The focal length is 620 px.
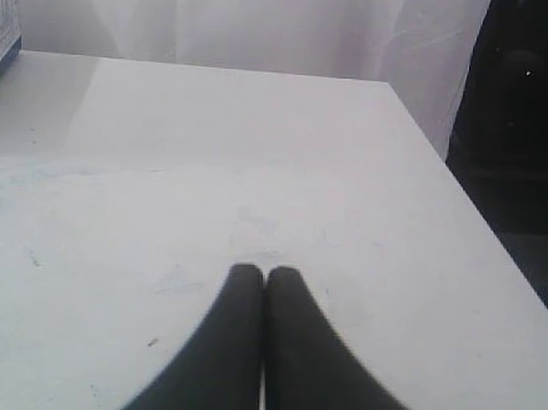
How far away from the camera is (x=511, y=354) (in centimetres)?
39.9

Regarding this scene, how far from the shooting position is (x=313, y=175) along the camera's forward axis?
0.546m

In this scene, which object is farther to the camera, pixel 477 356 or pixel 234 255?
pixel 234 255

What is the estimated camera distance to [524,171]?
1.833m

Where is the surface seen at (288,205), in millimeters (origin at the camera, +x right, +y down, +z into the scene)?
(12, 0, 500)

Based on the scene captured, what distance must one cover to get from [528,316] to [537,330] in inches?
0.50

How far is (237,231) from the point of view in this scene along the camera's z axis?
46.3 centimetres

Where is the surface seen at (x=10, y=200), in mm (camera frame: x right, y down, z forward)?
(-193, -4, 454)

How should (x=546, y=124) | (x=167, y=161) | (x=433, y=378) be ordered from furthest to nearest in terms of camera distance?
(x=546, y=124)
(x=167, y=161)
(x=433, y=378)

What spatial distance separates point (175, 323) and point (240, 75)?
0.398 meters

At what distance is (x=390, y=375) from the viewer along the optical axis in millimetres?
370

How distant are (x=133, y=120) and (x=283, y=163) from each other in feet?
0.496

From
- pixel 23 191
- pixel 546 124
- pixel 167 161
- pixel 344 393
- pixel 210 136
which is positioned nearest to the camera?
pixel 344 393

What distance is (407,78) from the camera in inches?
33.32

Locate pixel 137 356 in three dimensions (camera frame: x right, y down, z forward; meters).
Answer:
(-0.077, 0.084, 0.356)

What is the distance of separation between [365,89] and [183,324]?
43.7cm

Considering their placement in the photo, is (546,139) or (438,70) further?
(546,139)

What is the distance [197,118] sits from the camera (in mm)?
605

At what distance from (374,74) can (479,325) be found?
49.4cm

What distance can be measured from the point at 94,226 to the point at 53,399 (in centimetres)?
14.5

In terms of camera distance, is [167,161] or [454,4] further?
[454,4]

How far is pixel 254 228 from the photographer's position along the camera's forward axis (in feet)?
1.537

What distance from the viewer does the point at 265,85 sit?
0.696m
